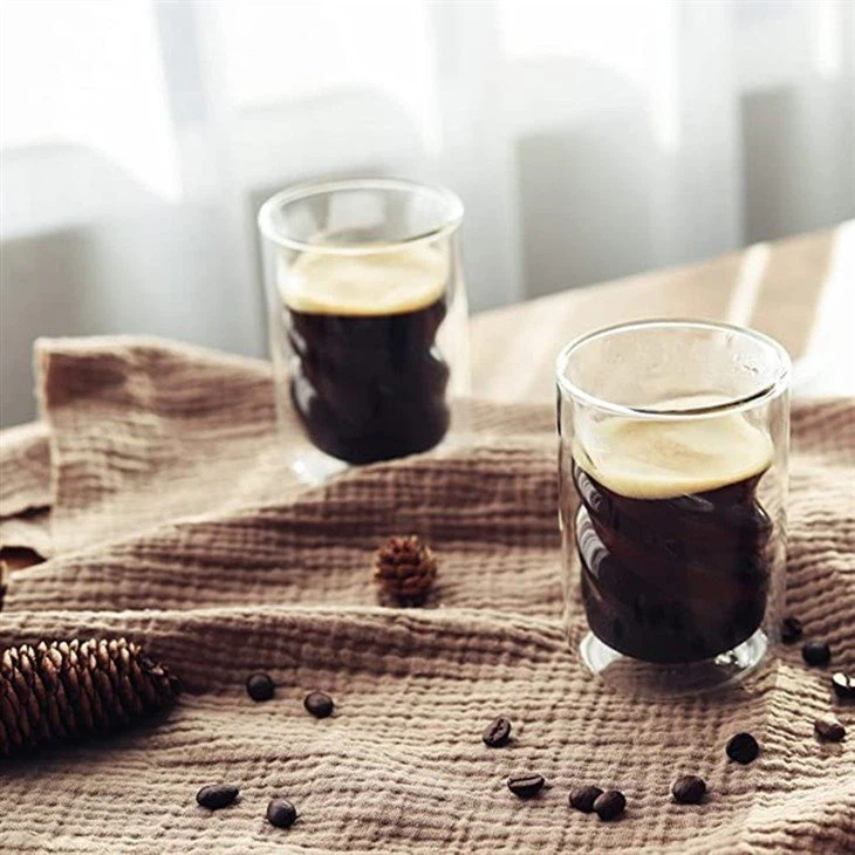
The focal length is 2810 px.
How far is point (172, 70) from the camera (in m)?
1.11
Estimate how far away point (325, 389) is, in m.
0.94
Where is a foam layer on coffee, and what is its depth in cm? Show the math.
Position in the image: (671, 453)
Edges: (573, 456), (772, 451)
Apparent size = √((772 − 573)² + (456 − 451)²) = 199 px
Real size ≈ 5.7 cm
Distance = focal length × real size ÷ apparent size = 2810 × 5.7 ÷ 199 = 80.5 cm
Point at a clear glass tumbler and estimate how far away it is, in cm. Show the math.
Position in the image: (672, 499)
Edges: (669, 320), (676, 692)
Apparent size = √((676 − 669)² + (692 − 320)²) = 372 px
Real size ≈ 10.9 cm
Distance = focal length × real size ÷ apparent size = 2810 × 10.9 ÷ 372 = 82.3 cm
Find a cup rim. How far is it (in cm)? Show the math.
Position in the image: (675, 414)
Edges: (555, 371), (789, 371)
Apparent size = 789 − 555 = 234 px
Real size ≈ 6.8 cm
Distance = focal length × real size ÷ apparent size = 2810 × 6.8 ÷ 234 = 81.7 cm
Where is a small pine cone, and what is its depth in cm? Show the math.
Position in the image: (405, 569)
Edges: (396, 538), (416, 604)
Apparent size = √((416 − 396)² + (604 − 538)²) = 69 px
Real size ≈ 2.2 cm
Distance = focal length × real size ÷ apparent size = 2810 × 2.2 ÷ 69 = 89.6 cm
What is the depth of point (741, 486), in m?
0.81
